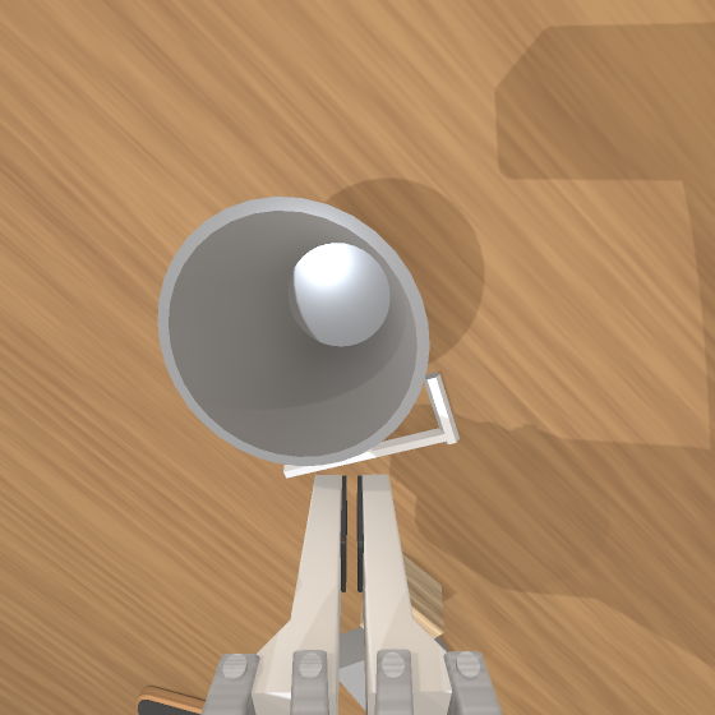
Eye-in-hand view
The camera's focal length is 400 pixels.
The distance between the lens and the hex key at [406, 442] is 18.5 centimeters.
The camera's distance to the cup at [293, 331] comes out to 17.0 centimeters.
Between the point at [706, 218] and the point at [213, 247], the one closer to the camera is the point at [213, 247].
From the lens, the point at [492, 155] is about 14.9 centimeters away.
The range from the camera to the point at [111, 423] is 21.2 centimeters.
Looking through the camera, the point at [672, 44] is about 13.2 centimeters away.
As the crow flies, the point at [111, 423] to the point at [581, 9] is 26.4 centimeters.
